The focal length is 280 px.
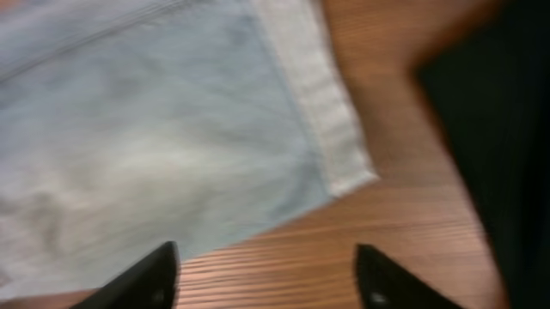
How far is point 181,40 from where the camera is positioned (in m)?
0.221

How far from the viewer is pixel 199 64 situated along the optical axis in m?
0.224

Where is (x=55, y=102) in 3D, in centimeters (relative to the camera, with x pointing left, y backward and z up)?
(19.1, -24.3, 4.5)

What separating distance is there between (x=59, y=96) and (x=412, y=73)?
294 mm

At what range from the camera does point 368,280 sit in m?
0.084

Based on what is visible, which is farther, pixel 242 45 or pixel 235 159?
pixel 235 159

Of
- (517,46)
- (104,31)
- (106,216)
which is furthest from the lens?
(106,216)

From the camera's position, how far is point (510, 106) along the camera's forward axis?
0.203 m

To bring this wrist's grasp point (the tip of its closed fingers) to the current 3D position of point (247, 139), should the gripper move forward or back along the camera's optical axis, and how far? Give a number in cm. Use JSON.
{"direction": "forward", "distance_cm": 13.9}

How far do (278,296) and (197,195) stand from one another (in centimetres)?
12.5

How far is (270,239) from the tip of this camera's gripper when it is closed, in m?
0.164

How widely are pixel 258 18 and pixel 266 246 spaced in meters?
0.194

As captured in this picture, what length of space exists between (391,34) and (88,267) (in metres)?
0.350

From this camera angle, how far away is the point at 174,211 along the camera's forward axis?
25.6 centimetres

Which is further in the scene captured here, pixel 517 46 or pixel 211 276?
pixel 211 276

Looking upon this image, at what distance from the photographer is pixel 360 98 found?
8.59 inches

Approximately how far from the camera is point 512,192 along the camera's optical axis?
0.718 ft

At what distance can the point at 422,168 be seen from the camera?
22.6 centimetres

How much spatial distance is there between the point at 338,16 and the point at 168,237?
24.1 centimetres

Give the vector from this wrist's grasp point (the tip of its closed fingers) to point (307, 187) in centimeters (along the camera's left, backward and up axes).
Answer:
(-3.0, -14.4, 0.6)

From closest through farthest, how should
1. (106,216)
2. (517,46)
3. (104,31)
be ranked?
(517,46)
(104,31)
(106,216)

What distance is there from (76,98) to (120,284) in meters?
0.236

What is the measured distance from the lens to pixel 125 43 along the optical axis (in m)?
0.226

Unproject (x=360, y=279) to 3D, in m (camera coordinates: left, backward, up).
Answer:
(-0.029, -0.091, -0.041)

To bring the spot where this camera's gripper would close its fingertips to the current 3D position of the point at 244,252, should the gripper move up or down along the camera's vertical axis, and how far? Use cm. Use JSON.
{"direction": "down", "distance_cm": 5.7}

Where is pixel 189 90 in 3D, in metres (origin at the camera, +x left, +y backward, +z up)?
(0.068, -0.229, 0.052)

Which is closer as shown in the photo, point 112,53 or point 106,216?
point 112,53
